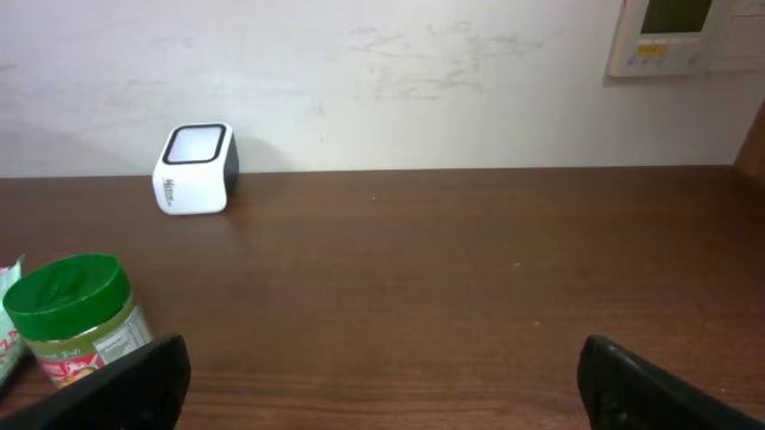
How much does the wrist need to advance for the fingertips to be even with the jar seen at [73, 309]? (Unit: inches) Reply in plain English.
Looking down the gripper's axis, the fingertips are behind the jar seen at [73, 309] by 4.8 in.
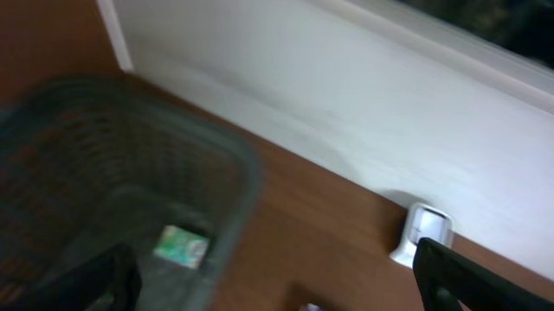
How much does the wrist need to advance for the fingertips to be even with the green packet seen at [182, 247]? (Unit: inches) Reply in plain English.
Looking down the gripper's axis, the fingertips are behind the green packet seen at [182, 247] by 11.5 in.
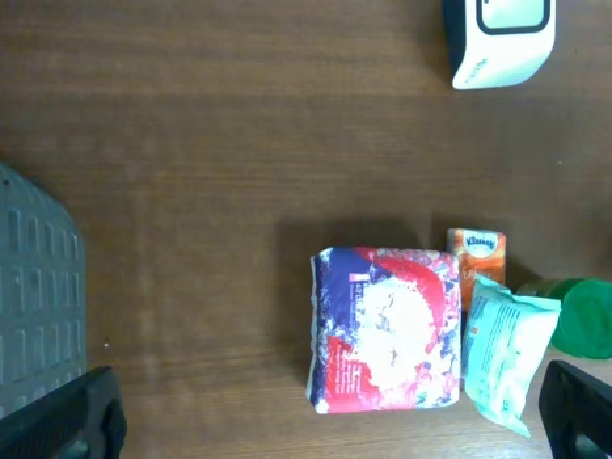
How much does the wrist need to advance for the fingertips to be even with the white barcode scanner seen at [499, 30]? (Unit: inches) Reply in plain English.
Looking down the gripper's axis, the fingertips are behind the white barcode scanner seen at [499, 30] by 14.2 in.
